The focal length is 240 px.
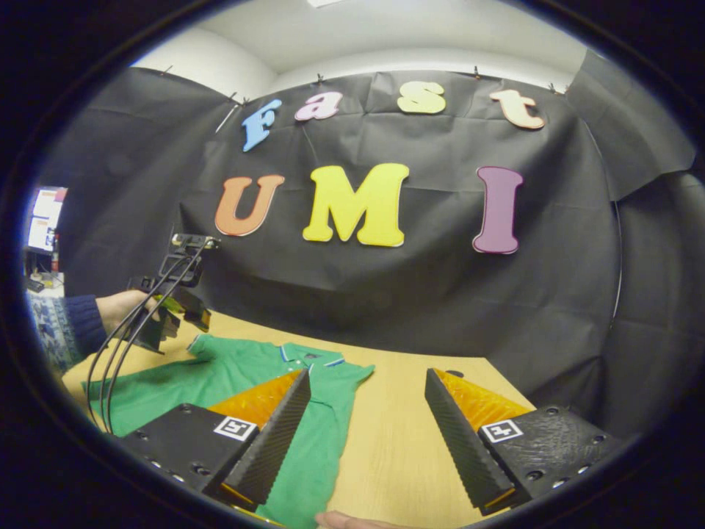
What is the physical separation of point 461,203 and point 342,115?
63.2 cm

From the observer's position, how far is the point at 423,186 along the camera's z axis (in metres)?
0.654

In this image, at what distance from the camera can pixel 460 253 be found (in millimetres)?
617

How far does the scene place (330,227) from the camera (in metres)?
0.746

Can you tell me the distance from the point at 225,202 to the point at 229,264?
0.305 metres

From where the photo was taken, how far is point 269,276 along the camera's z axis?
781mm

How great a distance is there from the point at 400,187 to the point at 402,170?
7.3 cm

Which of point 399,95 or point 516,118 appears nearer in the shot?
point 516,118

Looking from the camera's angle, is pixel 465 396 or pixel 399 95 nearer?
pixel 465 396

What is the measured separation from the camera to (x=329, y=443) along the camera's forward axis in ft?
0.776

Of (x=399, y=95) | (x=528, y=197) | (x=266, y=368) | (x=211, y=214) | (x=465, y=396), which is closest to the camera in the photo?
(x=465, y=396)

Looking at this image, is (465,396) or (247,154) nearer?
(465,396)

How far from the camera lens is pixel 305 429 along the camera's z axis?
0.269 meters

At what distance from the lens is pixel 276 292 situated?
0.783m

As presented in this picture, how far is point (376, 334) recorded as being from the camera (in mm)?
708

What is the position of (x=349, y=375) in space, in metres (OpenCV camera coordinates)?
(-0.011, 0.273, 0.457)

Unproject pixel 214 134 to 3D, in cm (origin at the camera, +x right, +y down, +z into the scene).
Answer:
(-80.8, -84.7, 96.3)

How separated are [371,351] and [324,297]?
0.244 meters

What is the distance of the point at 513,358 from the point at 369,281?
1.755 feet

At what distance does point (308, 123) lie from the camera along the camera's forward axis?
2.693 feet

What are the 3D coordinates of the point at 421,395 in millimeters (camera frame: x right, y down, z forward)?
(138, 306, 396)

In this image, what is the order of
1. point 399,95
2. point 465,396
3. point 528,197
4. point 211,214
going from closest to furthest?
point 465,396 → point 528,197 → point 399,95 → point 211,214

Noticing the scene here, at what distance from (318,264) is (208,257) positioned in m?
0.525
